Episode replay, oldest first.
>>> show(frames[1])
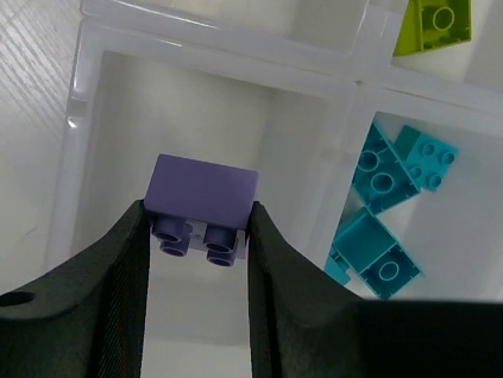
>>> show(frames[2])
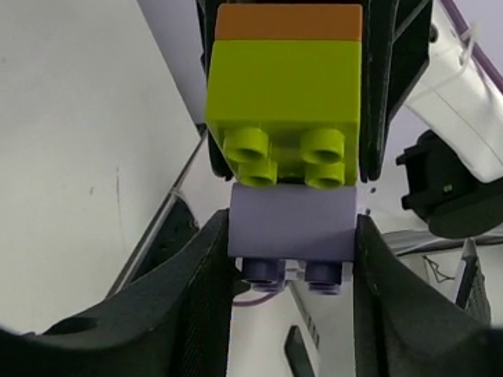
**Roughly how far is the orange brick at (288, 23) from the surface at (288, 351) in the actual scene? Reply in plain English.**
It comes to 0.983 m.

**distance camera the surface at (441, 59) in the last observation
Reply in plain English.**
Close to 0.328 m.

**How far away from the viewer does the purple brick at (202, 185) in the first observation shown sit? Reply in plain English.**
Somewhere near 0.143 m.

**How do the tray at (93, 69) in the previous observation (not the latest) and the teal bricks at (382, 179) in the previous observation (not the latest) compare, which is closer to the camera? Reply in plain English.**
The tray, it seems.

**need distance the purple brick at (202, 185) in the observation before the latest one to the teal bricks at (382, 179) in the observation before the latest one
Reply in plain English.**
Just about 0.166 m.

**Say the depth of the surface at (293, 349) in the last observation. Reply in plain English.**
The depth is 1.047 m.

